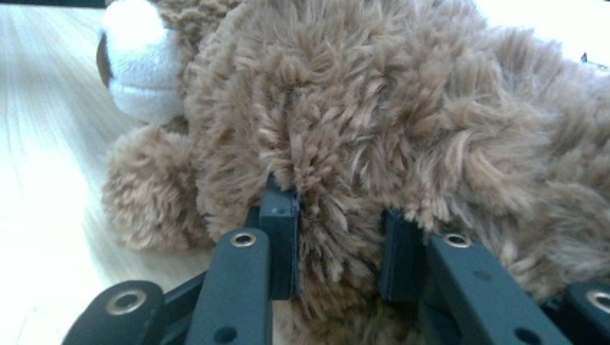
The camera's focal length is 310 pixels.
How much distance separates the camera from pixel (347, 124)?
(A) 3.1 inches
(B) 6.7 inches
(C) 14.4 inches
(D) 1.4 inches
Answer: (A)
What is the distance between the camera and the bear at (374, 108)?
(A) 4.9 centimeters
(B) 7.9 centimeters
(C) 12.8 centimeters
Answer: (B)
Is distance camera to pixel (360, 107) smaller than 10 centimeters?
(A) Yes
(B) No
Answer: (A)
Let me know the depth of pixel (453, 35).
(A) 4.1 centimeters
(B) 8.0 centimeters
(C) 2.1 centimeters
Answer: (B)
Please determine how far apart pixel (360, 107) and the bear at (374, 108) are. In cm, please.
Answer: 0.4 centimeters
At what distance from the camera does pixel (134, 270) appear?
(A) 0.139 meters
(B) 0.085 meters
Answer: (A)
